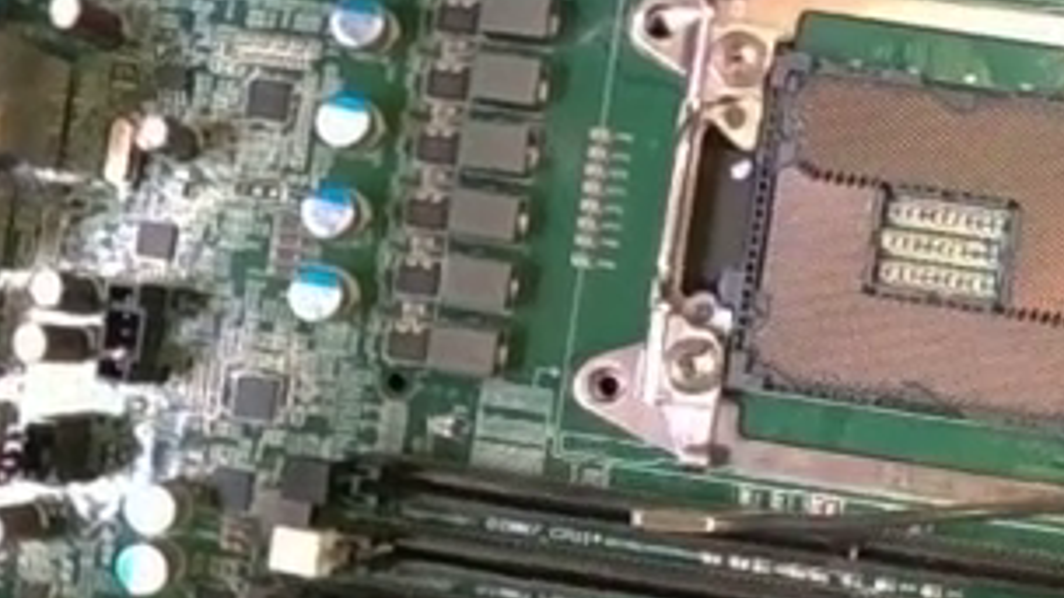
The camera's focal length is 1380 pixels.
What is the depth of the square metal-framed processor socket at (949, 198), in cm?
21.1
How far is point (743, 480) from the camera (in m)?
0.211
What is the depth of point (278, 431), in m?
0.215
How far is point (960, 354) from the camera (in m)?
0.208
